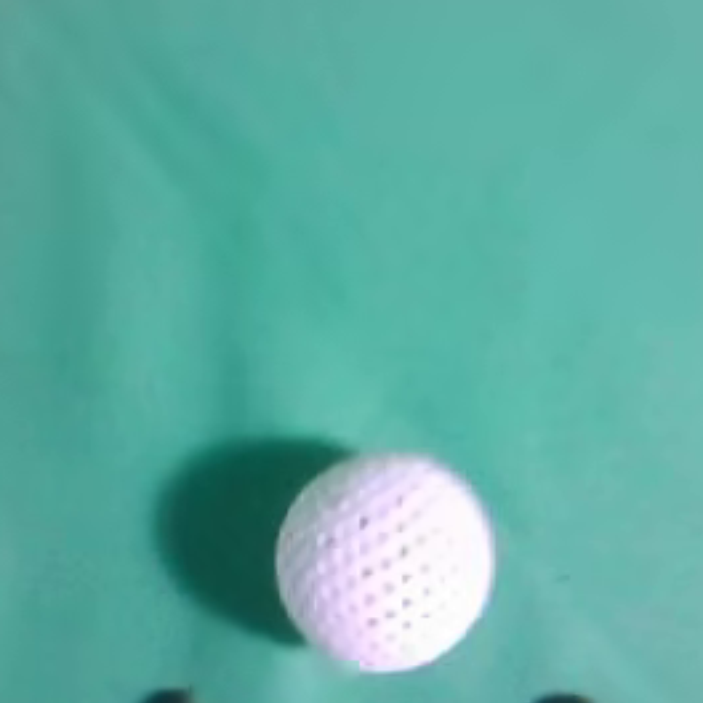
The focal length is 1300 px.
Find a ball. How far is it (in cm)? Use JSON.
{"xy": [387, 560], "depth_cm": 24.5}
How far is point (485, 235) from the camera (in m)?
0.288
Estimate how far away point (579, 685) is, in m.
0.282
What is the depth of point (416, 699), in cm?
28.3
